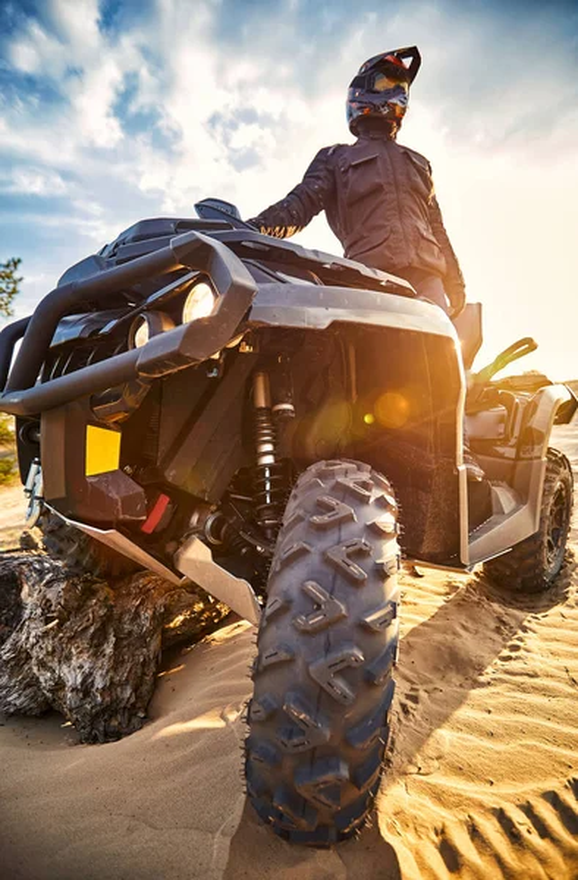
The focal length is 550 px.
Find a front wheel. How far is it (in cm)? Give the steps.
Pixel: (324, 657)
Opposite edges: (304, 842), (348, 461)
Apparent size = √((348 − 304)² + (842 − 461)²) = 384 px
Actual size ≈ 60.6 cm
Distance = focal length × actual size ÷ apparent size = 550 × 60.6 ÷ 384 = 86.8 cm
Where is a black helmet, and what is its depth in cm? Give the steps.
Pixel: (383, 87)
Opposite edges: (351, 131), (414, 46)
Apparent size = √((414 − 351)² + (131 − 46)²) = 106 px
Actual size ≈ 37.5 cm
Distance = focal length × actual size ÷ apparent size = 550 × 37.5 ÷ 106 = 194.6 cm
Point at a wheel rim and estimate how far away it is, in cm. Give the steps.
Pixel: (558, 528)
Opposite edges: (552, 572), (562, 483)
Apparent size = √((562 − 552)² + (572 − 483)²) = 90 px
Actual size ≈ 35.3 cm
Distance = focal length × actual size ÷ apparent size = 550 × 35.3 ÷ 90 = 215.7 cm
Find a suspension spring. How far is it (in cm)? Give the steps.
Pixel: (267, 462)
Opposite edges: (261, 373), (272, 537)
Apparent size = √((272 − 261)² + (537 − 373)²) = 164 px
Actual size ≈ 36.3 cm
Distance = focal length × actual size ÷ apparent size = 550 × 36.3 ÷ 164 = 121.7 cm
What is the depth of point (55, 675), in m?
1.417
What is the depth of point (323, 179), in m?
1.838
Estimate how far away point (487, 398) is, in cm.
193.5
